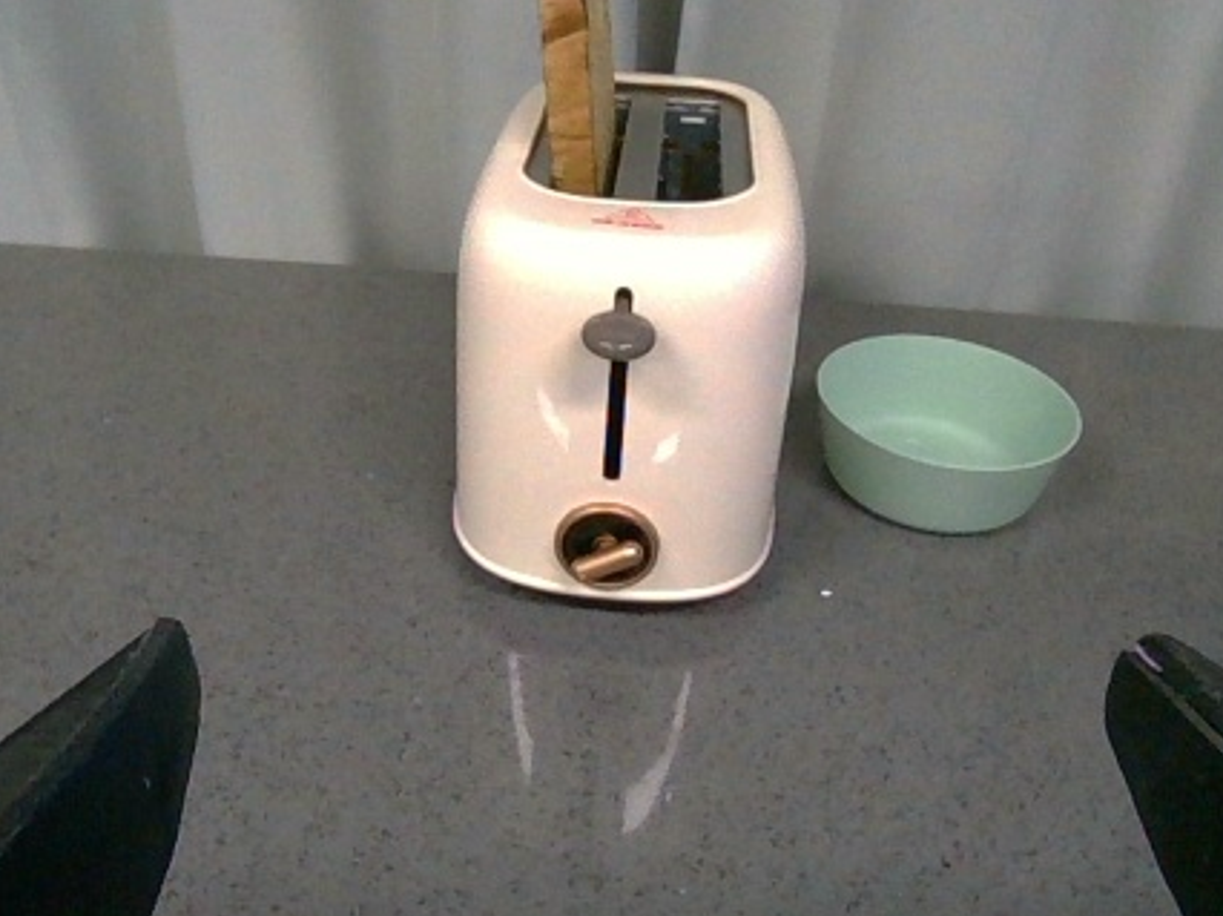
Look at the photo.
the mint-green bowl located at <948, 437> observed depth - 57.9 centimeters
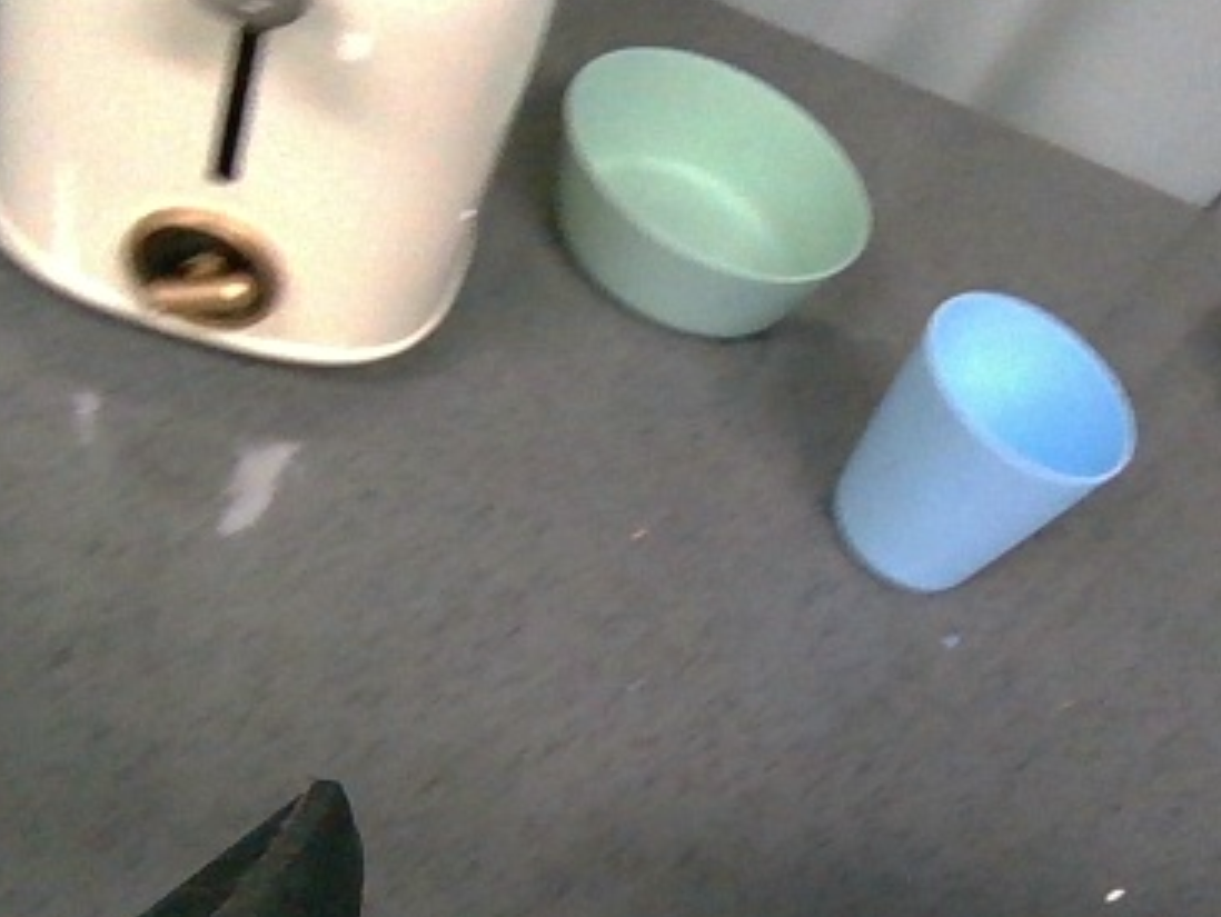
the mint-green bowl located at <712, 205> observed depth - 52.4 centimeters
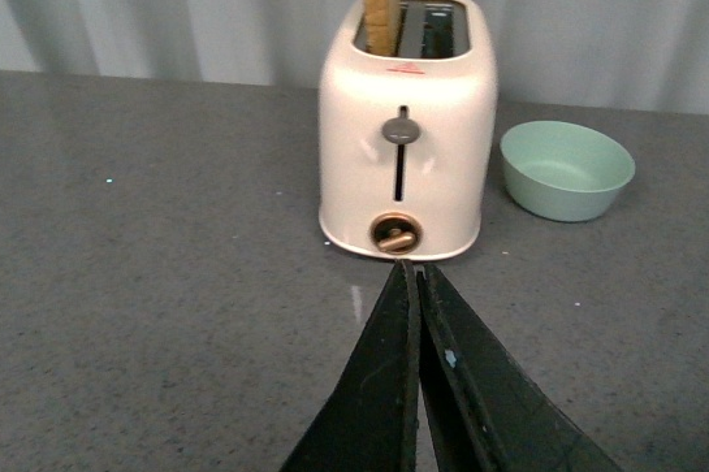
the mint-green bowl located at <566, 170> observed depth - 53.4 centimeters
